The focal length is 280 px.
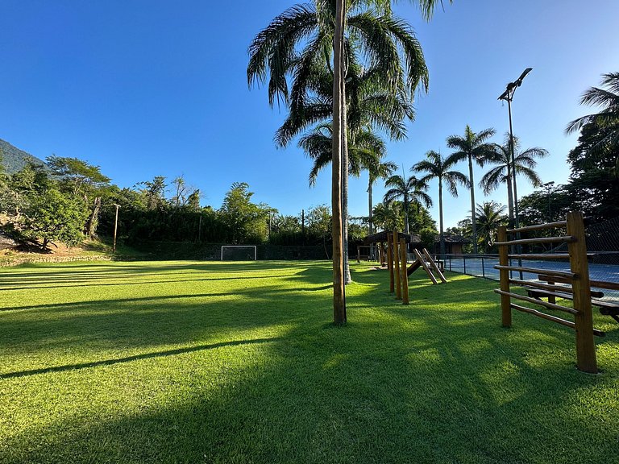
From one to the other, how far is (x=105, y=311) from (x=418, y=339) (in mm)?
5238

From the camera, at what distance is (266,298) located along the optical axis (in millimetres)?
6367

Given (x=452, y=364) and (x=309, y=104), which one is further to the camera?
(x=309, y=104)

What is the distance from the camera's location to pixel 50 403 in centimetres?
201

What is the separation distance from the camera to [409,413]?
191 cm

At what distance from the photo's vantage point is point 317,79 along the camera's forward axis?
1041cm

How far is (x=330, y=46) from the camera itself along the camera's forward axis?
891 cm

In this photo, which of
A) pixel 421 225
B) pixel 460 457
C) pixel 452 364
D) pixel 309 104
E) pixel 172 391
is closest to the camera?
pixel 460 457

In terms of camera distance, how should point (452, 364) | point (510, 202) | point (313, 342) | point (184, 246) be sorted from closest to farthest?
1. point (452, 364)
2. point (313, 342)
3. point (510, 202)
4. point (184, 246)

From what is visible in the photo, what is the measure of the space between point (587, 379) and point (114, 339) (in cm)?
485

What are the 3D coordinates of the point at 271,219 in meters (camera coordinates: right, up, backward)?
(-5.51, 1.80, -40.62)

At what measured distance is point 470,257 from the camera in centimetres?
952

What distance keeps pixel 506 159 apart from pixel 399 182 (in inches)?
350

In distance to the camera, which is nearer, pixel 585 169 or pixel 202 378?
pixel 202 378

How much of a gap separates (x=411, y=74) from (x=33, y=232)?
2671cm

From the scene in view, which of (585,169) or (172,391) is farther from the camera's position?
(585,169)

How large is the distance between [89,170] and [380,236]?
3922cm

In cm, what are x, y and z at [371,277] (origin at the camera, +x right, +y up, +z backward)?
(247, -183, -1132)

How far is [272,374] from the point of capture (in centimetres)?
248

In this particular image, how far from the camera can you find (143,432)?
5.57ft

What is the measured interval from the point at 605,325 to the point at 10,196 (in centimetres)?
3249

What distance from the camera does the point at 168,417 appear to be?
1.85 meters

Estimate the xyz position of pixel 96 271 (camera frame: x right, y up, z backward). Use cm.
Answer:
(-1026, -192, -1358)
